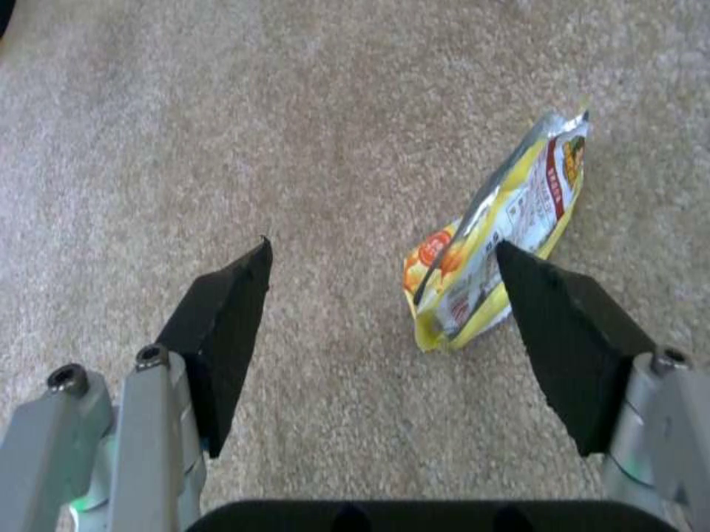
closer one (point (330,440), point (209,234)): Point (330,440)
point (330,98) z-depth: 23.6 centimetres
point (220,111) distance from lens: 27.3 centimetres
